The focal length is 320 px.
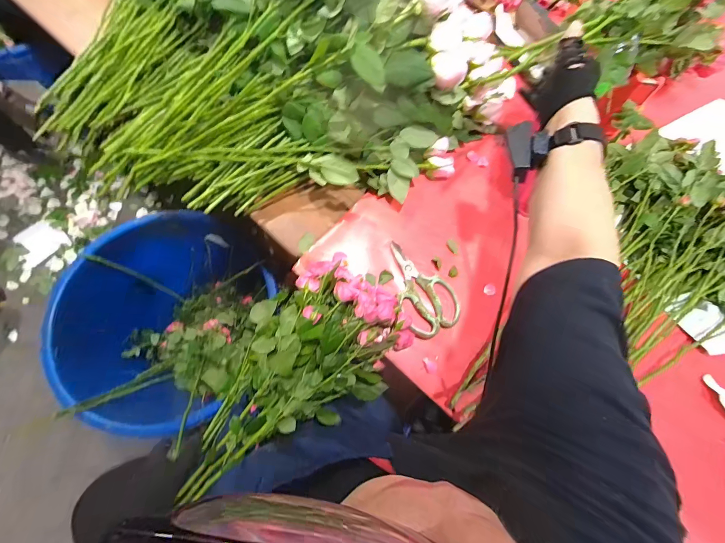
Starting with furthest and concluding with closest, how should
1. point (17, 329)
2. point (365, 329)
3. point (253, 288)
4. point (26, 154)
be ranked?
point (26, 154) → point (17, 329) → point (253, 288) → point (365, 329)

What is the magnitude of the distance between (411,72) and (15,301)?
1.691 m

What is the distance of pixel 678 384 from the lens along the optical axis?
21.88 inches

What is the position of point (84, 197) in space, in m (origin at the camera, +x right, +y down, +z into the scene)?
(-1.214, -0.325, 1.395)

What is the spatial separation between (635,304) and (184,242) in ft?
3.419

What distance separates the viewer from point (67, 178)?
55.78 inches

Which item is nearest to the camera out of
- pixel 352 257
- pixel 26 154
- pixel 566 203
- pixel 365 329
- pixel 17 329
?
pixel 566 203

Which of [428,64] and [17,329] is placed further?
[17,329]

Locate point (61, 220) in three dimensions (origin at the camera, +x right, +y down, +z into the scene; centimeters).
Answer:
(-128.8, -21.8, 136.6)

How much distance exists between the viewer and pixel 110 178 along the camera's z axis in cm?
139.7

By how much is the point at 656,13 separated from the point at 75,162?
77.99 inches

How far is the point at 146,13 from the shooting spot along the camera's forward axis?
53.5 centimetres

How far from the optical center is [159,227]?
2.782ft

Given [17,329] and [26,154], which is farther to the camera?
[26,154]

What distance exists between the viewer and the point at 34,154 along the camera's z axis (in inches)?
55.18

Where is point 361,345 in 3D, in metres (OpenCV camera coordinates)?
(-0.002, 0.105, 0.455)

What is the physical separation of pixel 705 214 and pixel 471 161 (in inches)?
14.36

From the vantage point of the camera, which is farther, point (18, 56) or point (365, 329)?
point (18, 56)

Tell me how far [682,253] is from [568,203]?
1.089 ft

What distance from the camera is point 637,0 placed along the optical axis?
508 mm

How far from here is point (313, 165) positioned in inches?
19.39

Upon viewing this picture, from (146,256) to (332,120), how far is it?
0.683 m

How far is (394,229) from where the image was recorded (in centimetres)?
54.6
